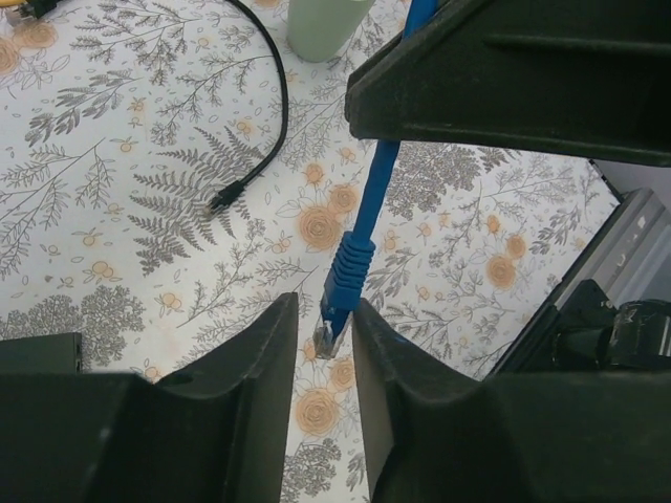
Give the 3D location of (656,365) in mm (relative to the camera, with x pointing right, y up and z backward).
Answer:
(276, -92, -340)

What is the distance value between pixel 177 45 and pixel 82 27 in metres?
0.08

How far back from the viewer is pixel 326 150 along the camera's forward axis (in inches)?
16.72

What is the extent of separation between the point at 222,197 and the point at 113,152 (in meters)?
0.10

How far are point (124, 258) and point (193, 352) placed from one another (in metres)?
0.10

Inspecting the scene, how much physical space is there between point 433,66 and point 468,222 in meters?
0.40

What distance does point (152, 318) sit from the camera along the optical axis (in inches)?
13.41

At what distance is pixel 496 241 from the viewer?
0.47 metres

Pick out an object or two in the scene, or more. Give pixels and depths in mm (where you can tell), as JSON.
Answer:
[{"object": "blue cable", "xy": [380, 178]}, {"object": "blue-booted plug", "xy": [341, 281], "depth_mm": 123}, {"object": "loose black cable", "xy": [284, 105]}]

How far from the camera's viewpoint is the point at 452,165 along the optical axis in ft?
1.56

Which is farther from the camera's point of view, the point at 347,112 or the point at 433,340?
the point at 433,340

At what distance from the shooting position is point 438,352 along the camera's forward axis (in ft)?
1.39

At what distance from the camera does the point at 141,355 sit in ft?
1.09

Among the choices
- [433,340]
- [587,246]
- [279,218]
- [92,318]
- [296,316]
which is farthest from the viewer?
[587,246]

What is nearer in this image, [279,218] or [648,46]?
[648,46]

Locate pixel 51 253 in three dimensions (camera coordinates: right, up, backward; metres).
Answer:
(-0.220, 0.002, -0.325)

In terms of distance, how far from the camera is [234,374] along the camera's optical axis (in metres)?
0.08

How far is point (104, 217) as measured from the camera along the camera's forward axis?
34.3cm
